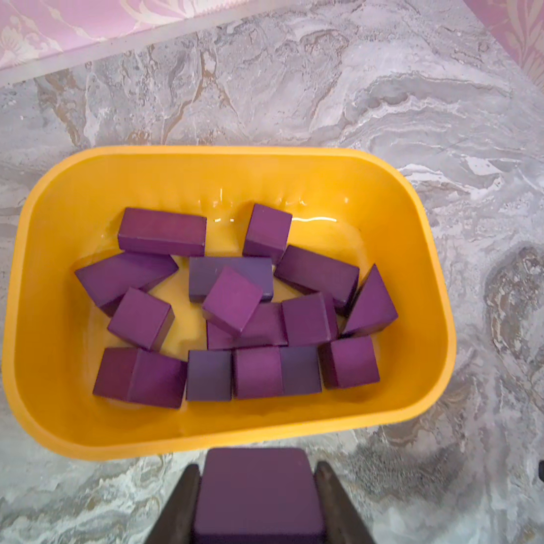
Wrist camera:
What does the purple brick at pixel 159,232 measure lengthwise?
Answer: 5.9 cm
How wide do my fingers need to spread to hold the purple brick at pixel 159,232?
Answer: 3.0 cm
Looking at this photo, what's the depth of the purple brick at pixel 159,232?
Answer: 23.6 cm
